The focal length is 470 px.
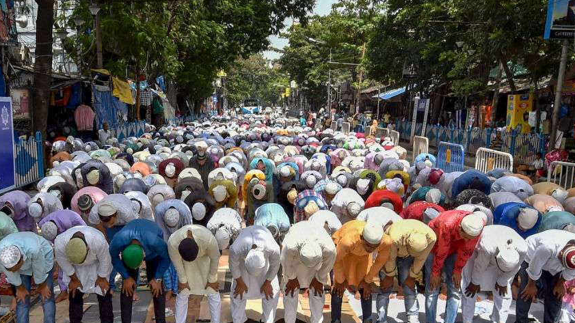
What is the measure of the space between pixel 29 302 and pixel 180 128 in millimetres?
10968

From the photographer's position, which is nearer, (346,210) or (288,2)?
(346,210)

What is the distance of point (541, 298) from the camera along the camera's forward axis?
5514mm

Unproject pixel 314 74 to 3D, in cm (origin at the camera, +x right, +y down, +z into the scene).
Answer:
(225, -753, 4109)

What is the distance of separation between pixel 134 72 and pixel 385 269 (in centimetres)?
1723

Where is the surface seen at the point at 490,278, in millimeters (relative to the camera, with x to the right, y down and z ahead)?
(2000, 1153, 4899)

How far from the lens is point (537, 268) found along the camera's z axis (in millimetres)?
4822

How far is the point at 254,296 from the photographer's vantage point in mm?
4742

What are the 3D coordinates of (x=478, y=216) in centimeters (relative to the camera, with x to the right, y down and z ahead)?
(178, 51, 462)

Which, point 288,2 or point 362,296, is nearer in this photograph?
point 362,296

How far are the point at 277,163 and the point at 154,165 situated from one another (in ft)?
7.15

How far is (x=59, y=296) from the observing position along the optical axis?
17.8ft

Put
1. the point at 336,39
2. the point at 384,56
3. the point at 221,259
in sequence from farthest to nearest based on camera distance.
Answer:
1. the point at 336,39
2. the point at 384,56
3. the point at 221,259

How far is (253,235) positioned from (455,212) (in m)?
2.03

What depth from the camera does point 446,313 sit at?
5.10 m

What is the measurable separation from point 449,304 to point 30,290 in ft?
13.8

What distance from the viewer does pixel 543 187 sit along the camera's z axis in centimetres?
679

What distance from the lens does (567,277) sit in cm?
482

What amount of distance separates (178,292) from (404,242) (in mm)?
2256

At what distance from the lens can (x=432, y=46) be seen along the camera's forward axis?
19.9 metres

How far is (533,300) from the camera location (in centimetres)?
505

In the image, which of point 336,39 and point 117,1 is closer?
point 117,1

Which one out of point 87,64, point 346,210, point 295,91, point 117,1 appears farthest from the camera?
point 295,91
